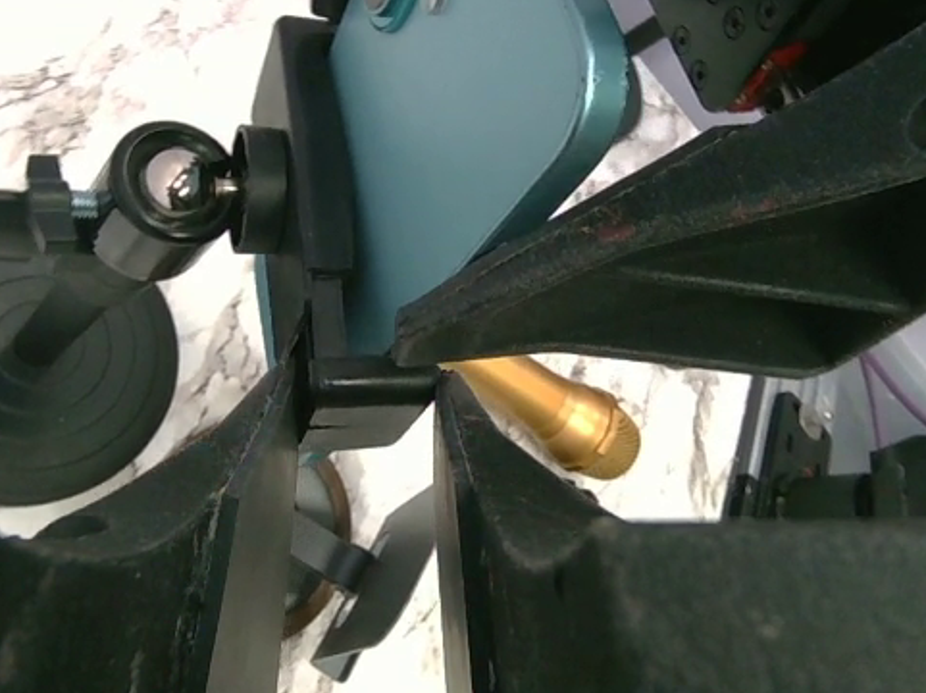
<question>With equal real widths, which would appear wider in the image: the phone at (x=478, y=52) or the gold cylinder at (x=580, y=424)?</question>
<answer>the phone</answer>
<question>Would a sideways shift to the camera's left take the gripper away from or toward the gold cylinder at (x=580, y=424)?</question>
<answer>away from</answer>
<question>With depth measured from the camera, does `depth(the gold cylinder at (x=580, y=424)) < depth(the phone at (x=478, y=52))` hold?</question>
<answer>no</answer>
